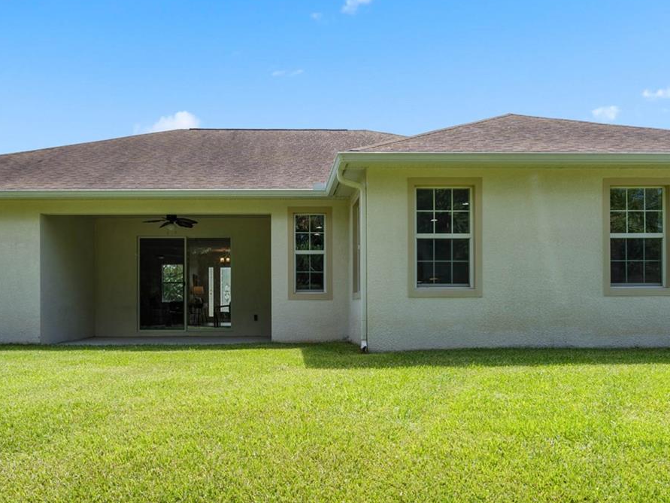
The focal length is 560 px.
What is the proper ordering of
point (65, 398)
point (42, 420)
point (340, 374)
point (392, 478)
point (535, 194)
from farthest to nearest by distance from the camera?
point (535, 194), point (340, 374), point (65, 398), point (42, 420), point (392, 478)

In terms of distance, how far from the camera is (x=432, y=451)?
11.7 feet

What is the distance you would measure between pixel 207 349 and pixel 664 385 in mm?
6519

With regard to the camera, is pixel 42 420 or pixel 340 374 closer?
pixel 42 420

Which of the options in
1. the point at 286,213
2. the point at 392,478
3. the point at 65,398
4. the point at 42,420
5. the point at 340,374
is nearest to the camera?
the point at 392,478

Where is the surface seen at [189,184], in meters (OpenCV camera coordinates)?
(-2.86, -1.29, 11.00)

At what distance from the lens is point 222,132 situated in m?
16.1

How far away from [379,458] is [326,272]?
302 inches

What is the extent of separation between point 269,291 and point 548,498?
11.2 metres

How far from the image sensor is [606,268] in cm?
923

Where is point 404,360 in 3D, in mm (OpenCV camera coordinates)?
(921, 1489, 7593)

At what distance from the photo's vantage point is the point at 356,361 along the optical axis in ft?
25.2

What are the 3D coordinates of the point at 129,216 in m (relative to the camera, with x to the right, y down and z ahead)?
(-4.79, -0.79, 12.89)

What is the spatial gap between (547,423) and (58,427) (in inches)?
145

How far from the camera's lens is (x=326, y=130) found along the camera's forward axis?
16502 mm

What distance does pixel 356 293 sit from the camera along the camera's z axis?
398 inches

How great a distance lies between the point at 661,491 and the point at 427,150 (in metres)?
6.24

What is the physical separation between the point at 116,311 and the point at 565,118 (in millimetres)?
10870

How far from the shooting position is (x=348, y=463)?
3.37 m

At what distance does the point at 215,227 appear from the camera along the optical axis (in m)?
13.8

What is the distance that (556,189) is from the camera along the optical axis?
9.25 meters

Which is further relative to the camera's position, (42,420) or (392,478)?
(42,420)

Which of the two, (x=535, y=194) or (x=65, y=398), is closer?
(x=65, y=398)
